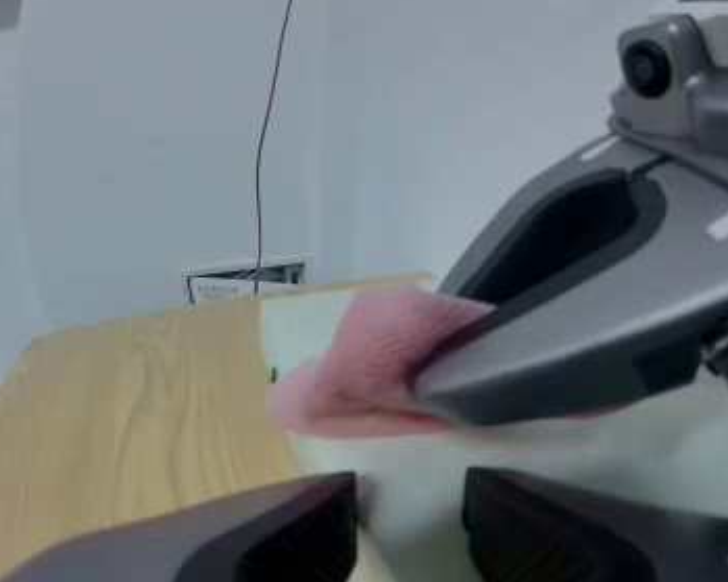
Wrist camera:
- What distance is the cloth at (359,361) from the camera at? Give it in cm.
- It's about 10.1 centimetres away.
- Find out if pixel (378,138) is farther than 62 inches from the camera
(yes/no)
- No
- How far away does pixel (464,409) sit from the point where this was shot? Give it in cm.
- That's 9.5 centimetres.
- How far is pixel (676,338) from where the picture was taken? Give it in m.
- 0.055 metres, roughly.
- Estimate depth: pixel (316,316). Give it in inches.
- I'd estimate 9.6 inches.
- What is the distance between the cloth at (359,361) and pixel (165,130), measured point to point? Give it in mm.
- 734 millimetres
